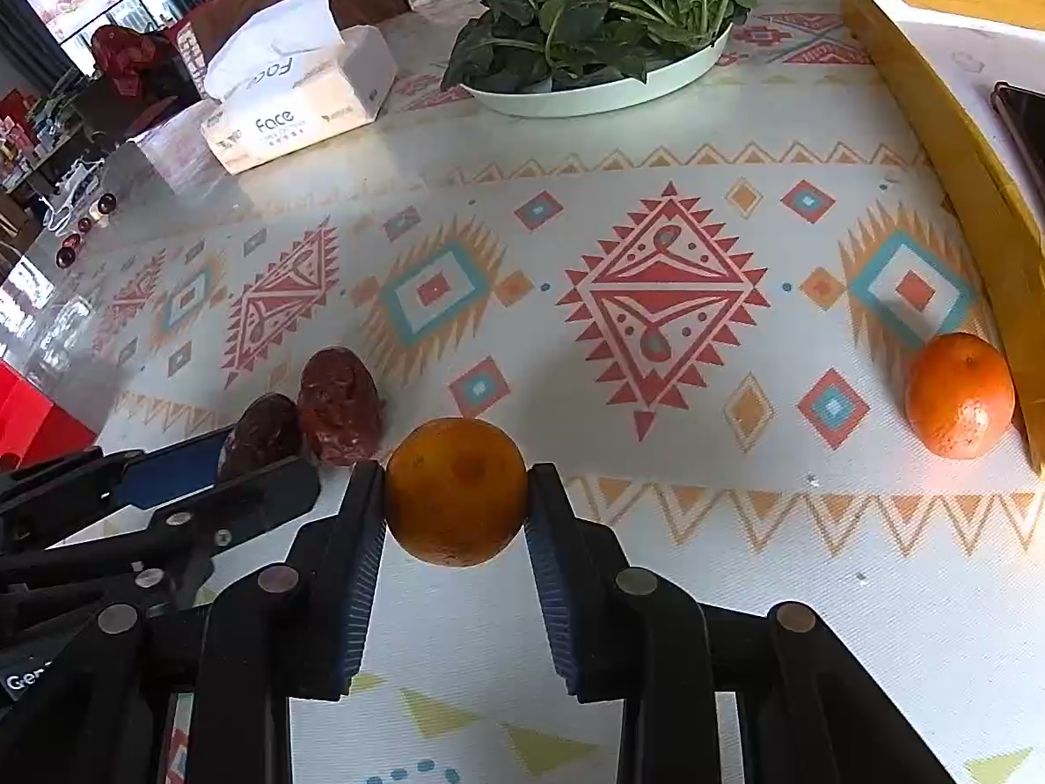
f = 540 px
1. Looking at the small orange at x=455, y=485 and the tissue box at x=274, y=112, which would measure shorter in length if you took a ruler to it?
small orange
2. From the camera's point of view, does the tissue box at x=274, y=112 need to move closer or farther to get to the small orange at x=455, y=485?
closer
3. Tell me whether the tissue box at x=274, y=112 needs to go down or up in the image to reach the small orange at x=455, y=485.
down
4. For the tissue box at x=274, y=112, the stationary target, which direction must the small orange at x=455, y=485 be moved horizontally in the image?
left
